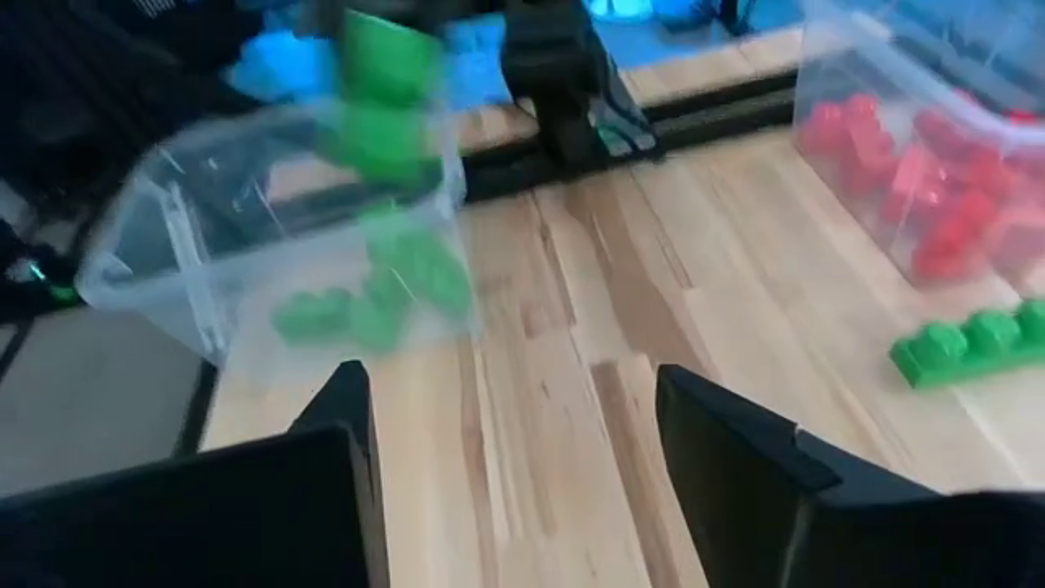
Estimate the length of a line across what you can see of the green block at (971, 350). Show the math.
Physical span ≈ 3.9 cm
Endpoints: (965, 322), (978, 378)
Span in pixels = √((978 - 965)² + (378 - 322)²) = 57 px
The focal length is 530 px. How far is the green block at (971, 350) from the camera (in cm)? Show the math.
Depth = focal length × physical span / span in pixels = 530 × 3.9 / 57 = 36.3 cm
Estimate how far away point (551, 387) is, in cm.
39.8
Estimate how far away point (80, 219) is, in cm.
231.0
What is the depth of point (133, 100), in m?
0.413
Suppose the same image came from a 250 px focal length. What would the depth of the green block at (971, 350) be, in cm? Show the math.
Depth = focal length × physical span / span in pixels = 250 × 3.9 / 57 = 17.1 cm
